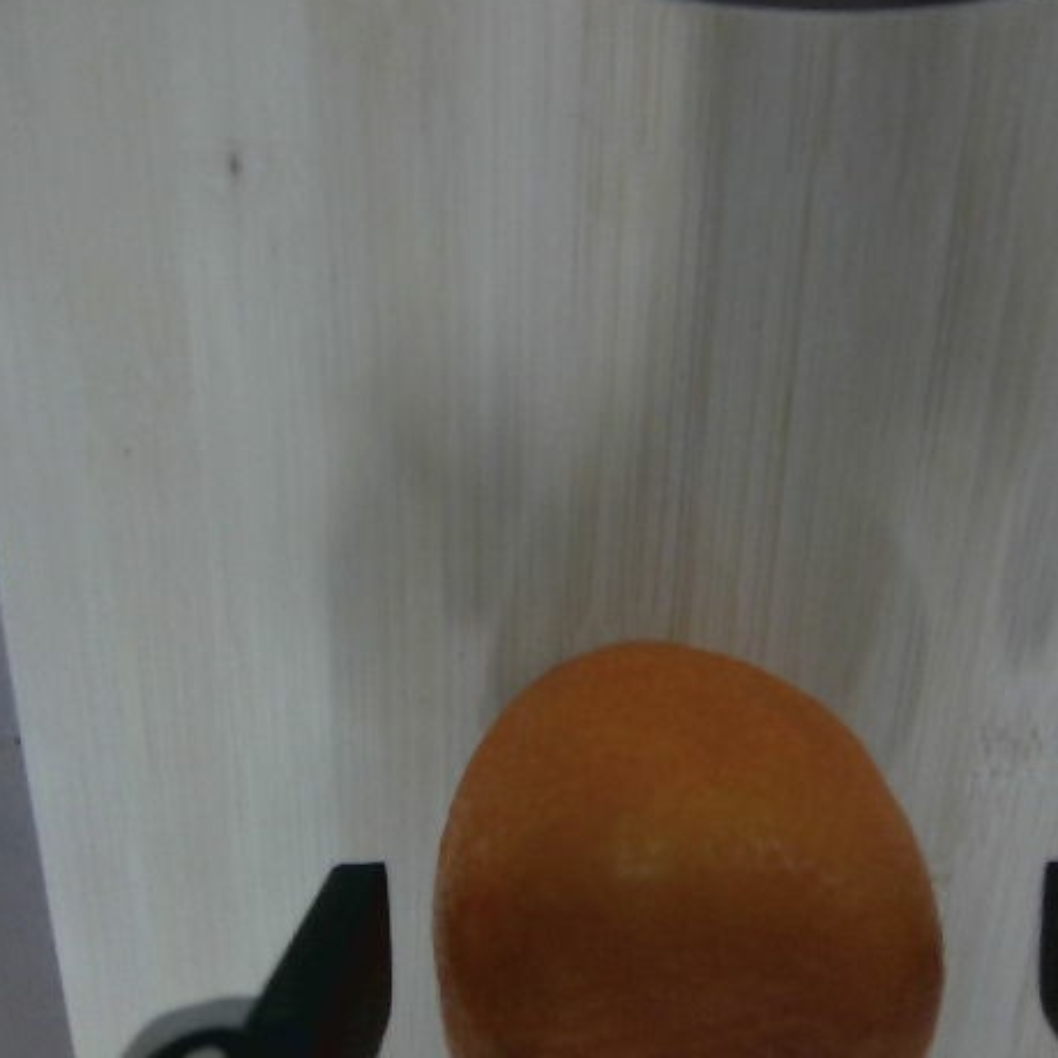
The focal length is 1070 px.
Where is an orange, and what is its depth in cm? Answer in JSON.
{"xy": [681, 872], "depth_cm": 12.7}
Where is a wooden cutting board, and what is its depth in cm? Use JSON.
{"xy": [450, 321], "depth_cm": 16.5}
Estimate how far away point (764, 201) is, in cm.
16.2
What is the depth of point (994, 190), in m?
0.163
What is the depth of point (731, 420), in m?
0.172
